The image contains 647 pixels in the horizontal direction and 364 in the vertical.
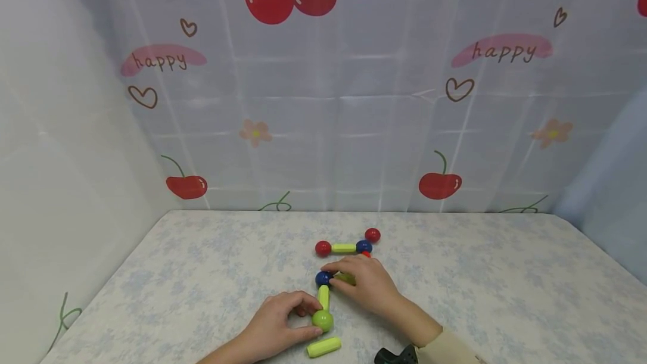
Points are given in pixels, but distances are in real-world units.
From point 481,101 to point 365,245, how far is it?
386mm

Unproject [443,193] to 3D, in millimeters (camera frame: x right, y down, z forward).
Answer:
(291, 31, 699)

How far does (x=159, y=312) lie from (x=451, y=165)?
670mm

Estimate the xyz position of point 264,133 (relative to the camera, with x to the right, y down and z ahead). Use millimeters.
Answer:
(-126, -115, 607)

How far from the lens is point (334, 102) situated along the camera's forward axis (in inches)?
22.24

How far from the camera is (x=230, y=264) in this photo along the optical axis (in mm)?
579

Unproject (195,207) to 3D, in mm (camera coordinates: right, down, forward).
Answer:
(-339, 73, 735)

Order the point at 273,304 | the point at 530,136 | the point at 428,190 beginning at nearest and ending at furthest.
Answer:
the point at 273,304, the point at 530,136, the point at 428,190

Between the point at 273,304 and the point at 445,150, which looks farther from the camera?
the point at 445,150

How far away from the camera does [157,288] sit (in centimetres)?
52.7

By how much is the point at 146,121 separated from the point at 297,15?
38.7cm

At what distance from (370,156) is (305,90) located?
0.699 ft

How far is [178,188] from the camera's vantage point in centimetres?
69.8

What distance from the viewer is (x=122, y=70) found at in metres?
0.524

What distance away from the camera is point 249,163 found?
658 mm

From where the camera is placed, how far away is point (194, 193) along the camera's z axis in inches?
28.13

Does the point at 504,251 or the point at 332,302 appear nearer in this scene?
the point at 332,302

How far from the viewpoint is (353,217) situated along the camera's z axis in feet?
2.308

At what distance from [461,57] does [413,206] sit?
374 mm

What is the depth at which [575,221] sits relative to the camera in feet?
2.262

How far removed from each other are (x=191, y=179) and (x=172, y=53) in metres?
0.313

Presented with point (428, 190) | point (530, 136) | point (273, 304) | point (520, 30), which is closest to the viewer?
point (273, 304)
